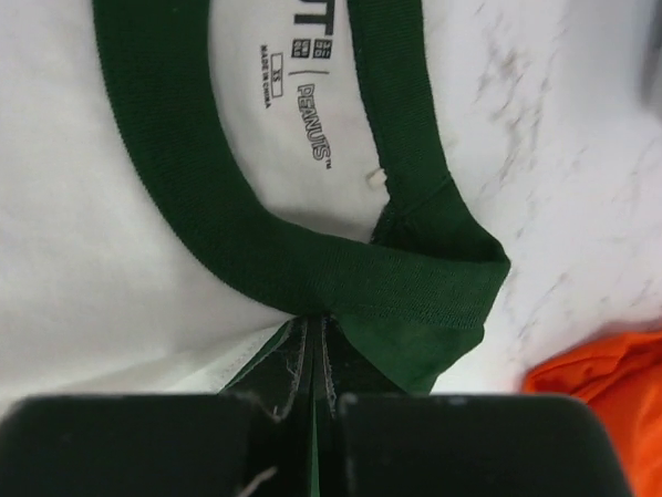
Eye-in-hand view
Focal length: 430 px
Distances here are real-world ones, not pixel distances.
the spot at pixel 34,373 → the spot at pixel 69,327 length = 0.02 m.
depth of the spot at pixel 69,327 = 0.12 m.
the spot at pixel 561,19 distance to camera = 0.15 m.
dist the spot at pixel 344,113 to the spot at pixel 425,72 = 0.03 m.
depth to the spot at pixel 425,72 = 0.14 m.
